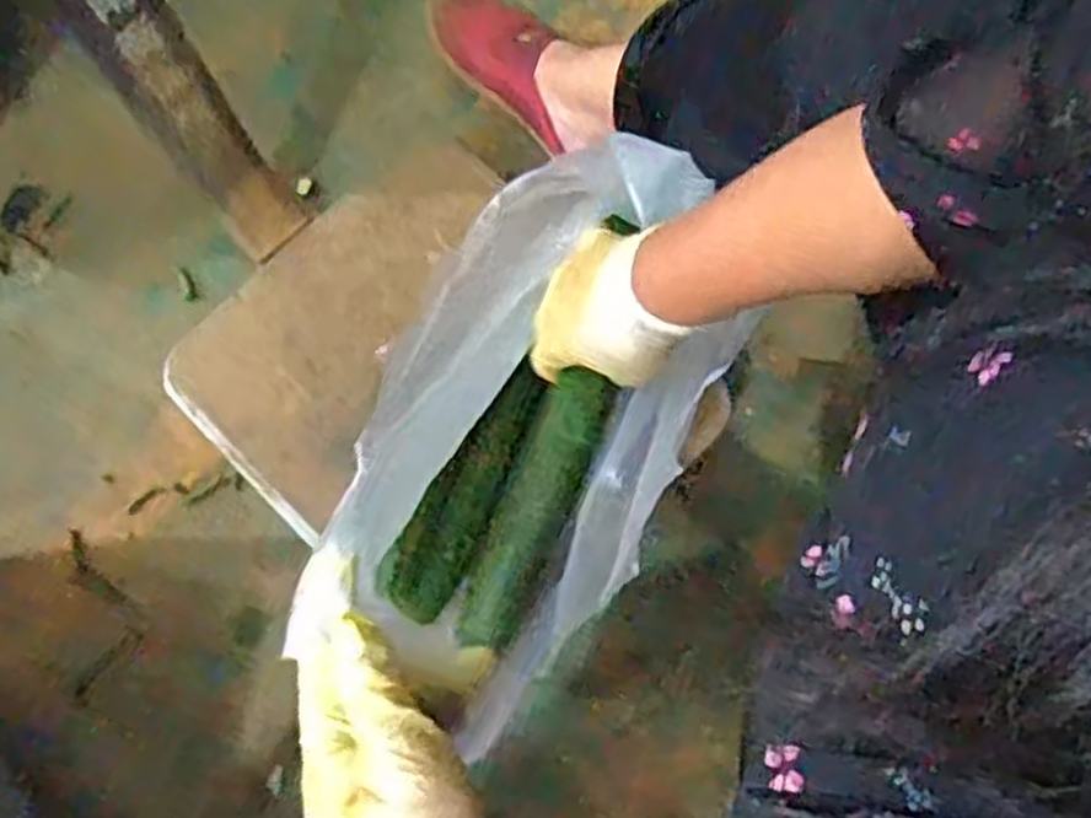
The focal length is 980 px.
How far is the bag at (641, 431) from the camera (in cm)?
60.3
